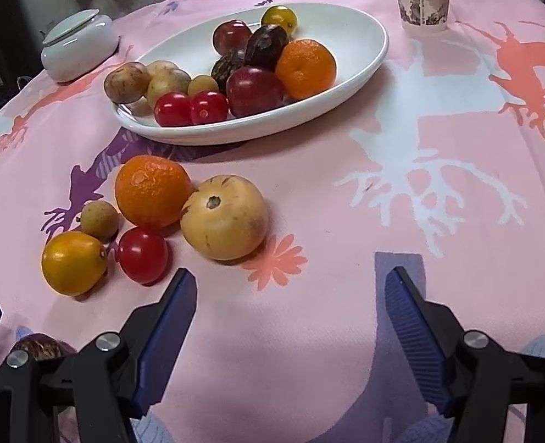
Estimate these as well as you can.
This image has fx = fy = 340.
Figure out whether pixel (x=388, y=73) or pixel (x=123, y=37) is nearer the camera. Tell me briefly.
pixel (x=388, y=73)
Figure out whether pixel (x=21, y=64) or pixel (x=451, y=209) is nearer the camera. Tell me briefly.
pixel (x=451, y=209)
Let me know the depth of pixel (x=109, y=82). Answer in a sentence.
I'd estimate 241 millimeters.
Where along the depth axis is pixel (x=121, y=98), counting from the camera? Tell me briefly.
Depth: 245 millimeters.
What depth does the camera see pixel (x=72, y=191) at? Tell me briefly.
Approximately 248 millimeters.
